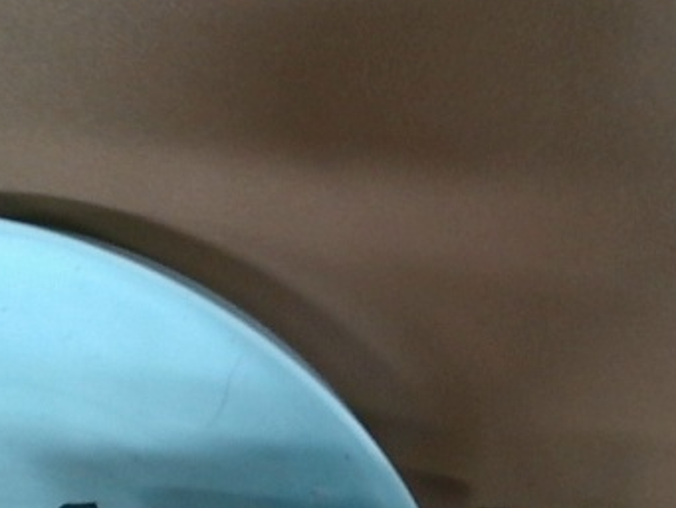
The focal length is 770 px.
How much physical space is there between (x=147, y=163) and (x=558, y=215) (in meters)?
0.072

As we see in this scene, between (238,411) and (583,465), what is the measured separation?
0.068m

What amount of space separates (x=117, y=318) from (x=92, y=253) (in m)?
0.015

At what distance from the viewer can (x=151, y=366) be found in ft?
0.463

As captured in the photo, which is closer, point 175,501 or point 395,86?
point 395,86

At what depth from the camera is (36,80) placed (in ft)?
0.435

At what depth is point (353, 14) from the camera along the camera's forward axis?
0.408 ft

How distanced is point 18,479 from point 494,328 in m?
0.103

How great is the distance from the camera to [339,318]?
143 millimetres

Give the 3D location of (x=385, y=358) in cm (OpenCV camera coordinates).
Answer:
(0.9, 2.0, 14.5)

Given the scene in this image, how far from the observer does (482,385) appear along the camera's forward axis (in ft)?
0.477

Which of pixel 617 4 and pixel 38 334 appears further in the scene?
pixel 38 334

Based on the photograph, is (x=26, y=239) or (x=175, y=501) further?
(x=175, y=501)

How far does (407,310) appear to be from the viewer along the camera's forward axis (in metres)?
0.141

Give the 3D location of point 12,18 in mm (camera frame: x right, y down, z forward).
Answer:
(-55, -40, 129)

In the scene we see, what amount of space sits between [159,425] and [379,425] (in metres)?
0.042

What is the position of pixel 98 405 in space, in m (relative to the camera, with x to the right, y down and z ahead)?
(-0.046, 0.029, 0.148)

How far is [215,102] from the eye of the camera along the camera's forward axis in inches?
5.16

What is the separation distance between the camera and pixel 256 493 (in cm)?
15.0

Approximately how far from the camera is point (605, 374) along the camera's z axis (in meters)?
0.142

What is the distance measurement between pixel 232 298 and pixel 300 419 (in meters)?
0.026
